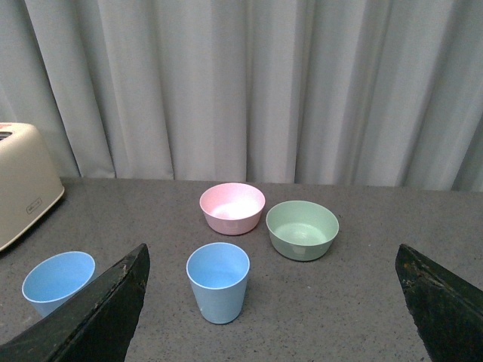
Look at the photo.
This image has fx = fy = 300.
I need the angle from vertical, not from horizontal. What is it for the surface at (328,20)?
5 degrees.
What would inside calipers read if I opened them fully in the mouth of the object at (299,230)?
11cm.
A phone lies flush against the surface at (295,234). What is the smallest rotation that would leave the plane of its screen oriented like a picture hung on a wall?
85 degrees.
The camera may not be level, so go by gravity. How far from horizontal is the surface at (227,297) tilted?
82 degrees.
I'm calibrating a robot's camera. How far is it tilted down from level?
30 degrees.
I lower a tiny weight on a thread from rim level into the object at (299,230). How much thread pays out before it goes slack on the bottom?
4cm.
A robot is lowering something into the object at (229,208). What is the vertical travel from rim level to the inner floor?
4cm.
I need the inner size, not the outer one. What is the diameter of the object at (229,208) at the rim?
12cm.
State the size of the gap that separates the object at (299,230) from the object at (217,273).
9cm.
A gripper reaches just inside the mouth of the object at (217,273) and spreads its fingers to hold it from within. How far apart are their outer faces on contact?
7cm.
